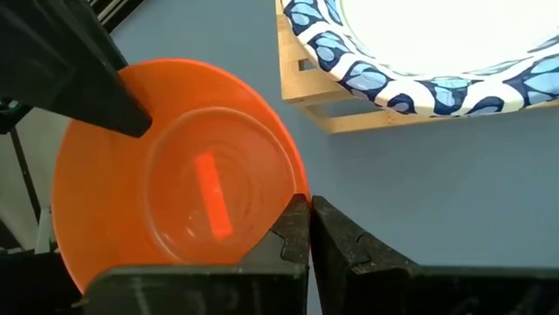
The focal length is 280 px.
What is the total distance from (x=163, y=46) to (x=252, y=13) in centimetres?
17.9

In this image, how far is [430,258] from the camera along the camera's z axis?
0.325m

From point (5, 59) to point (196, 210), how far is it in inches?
3.83

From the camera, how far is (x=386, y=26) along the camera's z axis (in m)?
0.172

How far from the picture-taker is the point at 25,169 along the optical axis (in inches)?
72.60

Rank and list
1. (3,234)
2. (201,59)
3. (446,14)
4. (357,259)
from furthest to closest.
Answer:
(3,234)
(201,59)
(446,14)
(357,259)

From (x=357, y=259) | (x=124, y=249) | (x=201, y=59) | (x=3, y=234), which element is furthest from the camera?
(x=3, y=234)

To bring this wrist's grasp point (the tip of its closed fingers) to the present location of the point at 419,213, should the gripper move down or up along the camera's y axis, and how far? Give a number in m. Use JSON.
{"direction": "down", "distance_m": 0.044}

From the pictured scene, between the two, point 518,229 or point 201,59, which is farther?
point 201,59

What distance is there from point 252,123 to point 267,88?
0.294 meters

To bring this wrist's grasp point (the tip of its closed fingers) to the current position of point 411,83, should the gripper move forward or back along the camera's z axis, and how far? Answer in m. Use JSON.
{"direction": "forward", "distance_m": 0.020}

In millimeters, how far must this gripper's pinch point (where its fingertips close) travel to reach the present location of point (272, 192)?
38

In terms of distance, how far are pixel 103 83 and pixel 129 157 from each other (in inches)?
1.84

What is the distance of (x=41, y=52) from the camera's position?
9.4 centimetres

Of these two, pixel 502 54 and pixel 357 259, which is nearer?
pixel 357 259

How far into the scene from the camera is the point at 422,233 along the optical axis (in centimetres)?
33.1

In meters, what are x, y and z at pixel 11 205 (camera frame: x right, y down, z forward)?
(-1.832, 0.302, 1.893)

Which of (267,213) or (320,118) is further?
(320,118)

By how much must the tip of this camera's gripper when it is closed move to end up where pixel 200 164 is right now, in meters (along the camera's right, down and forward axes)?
(-0.055, -0.016, 0.043)

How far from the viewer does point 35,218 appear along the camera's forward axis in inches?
70.38

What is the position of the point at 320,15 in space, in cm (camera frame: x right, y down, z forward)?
(2.0, -8.0, 15.5)

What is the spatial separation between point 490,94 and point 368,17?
9.2 centimetres

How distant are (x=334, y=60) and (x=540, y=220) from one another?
30.7cm

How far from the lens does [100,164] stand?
13.7 centimetres

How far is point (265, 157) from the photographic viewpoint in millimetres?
144

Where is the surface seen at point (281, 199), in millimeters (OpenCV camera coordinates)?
(-1, 20, 143)

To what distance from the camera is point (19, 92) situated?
9.5 centimetres
